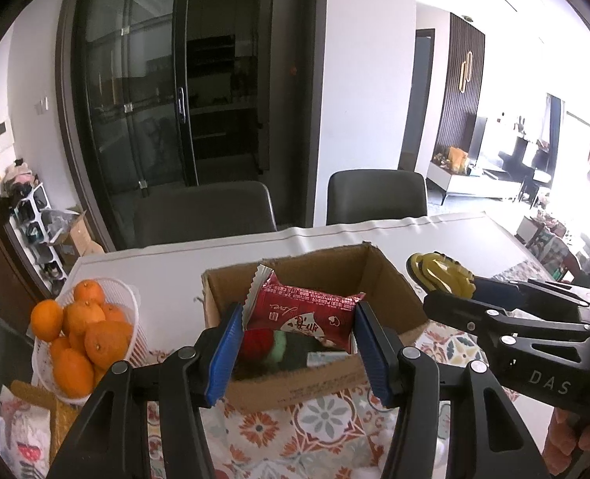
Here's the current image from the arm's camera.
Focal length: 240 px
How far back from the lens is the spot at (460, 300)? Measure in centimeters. Estimated at 10.8 centimeters.
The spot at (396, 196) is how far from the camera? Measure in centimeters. I'd estimate 72.0 centimeters.
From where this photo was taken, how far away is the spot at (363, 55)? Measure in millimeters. It's 1040 millimeters away.
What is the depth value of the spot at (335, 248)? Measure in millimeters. Around 326 millimeters.
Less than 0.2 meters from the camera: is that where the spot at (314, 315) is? yes
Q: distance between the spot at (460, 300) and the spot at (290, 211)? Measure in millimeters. roughly 1772 millimeters
